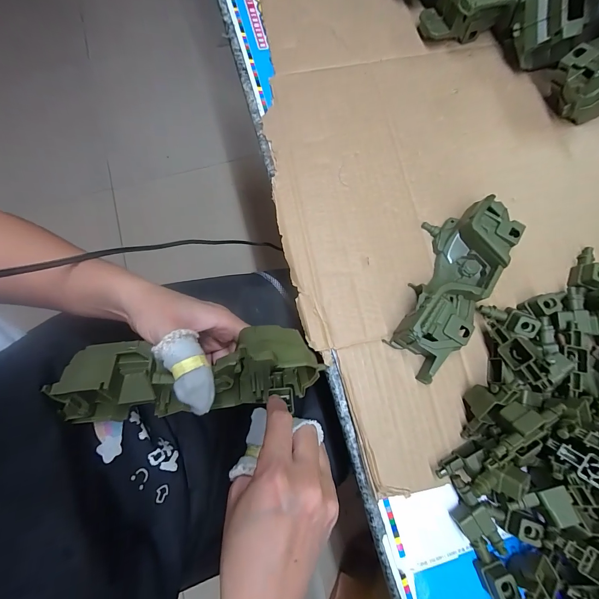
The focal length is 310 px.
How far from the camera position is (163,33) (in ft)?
4.892

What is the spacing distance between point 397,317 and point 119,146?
189.4 centimetres

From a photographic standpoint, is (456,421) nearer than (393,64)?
Yes

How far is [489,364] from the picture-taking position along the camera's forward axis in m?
0.290

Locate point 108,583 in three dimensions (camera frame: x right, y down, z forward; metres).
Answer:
(-0.128, 0.190, 0.207)

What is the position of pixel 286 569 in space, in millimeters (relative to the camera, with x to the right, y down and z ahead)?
(-7, 148, 169)

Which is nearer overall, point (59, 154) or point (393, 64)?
point (393, 64)

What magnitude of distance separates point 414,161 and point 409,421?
26.6 centimetres

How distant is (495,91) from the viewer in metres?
0.359

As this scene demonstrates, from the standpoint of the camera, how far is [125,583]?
8.85 inches

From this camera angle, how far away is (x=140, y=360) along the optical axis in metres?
0.230

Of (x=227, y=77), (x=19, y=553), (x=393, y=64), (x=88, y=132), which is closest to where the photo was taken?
(x=19, y=553)

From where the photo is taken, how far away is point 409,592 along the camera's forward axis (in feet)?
0.832

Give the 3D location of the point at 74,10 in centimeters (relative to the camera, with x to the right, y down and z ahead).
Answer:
(-107.1, -137.9, 147.4)

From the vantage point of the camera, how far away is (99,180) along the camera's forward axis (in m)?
1.647

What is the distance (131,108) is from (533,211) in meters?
1.903

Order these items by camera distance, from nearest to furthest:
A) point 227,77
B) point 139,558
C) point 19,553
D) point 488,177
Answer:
point 19,553 < point 139,558 < point 488,177 < point 227,77

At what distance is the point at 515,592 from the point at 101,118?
2115 mm

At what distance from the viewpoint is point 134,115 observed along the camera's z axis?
1605 millimetres

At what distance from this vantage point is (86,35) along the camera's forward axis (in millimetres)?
1433

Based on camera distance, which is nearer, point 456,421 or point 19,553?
point 19,553

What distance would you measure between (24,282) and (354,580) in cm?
100.9

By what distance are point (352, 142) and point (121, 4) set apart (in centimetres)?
195.7
